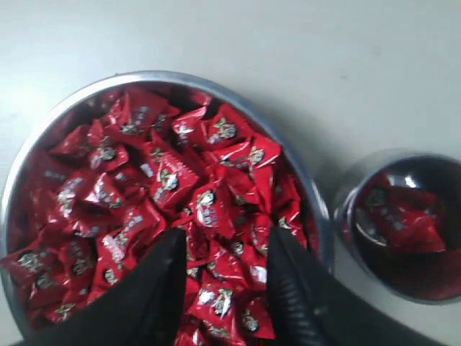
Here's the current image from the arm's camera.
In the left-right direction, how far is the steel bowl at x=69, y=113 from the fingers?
Left by 11.1 centimeters.

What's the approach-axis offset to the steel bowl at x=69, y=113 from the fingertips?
Roughly 14.9 centimeters.

